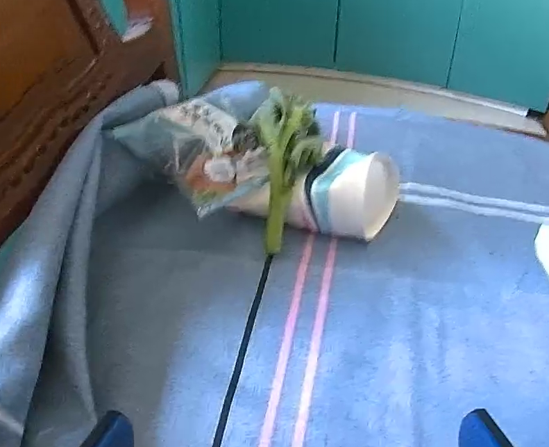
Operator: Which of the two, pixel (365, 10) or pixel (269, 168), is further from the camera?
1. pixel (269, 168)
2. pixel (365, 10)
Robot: 2
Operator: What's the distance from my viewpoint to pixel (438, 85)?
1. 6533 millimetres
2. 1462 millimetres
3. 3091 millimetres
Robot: 2
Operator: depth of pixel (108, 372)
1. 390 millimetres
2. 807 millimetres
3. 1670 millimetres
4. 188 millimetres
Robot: 4
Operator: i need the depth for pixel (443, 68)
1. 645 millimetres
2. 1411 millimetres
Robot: 2
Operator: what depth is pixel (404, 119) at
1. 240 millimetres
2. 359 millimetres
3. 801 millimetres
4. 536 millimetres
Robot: 2
